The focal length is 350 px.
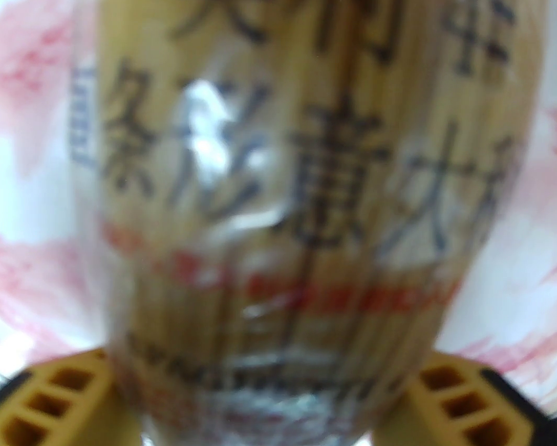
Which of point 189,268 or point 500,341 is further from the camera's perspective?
point 500,341

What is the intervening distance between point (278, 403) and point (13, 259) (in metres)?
0.084

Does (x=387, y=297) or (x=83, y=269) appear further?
(x=83, y=269)

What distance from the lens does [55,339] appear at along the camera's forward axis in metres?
0.098

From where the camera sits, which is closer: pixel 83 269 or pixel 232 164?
pixel 232 164

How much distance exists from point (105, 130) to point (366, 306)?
47mm

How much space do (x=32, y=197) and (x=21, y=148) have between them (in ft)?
0.043

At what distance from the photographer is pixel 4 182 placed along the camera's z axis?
2.66 inches

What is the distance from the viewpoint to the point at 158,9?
35 mm

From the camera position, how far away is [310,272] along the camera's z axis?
0.050m

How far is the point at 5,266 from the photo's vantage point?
0.269 ft

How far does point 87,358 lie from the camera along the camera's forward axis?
0.073 m

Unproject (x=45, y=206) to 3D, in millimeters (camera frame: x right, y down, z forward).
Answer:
(-56, -3, 71)

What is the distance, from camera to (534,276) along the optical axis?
87mm

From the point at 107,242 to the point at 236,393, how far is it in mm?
36

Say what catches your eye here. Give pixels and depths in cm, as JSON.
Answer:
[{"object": "dark blue spaghetti pack", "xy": [296, 147], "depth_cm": 4.3}]

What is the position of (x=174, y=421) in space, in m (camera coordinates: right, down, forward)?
(-0.022, 0.045, 0.065)

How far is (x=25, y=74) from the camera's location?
5.5 cm
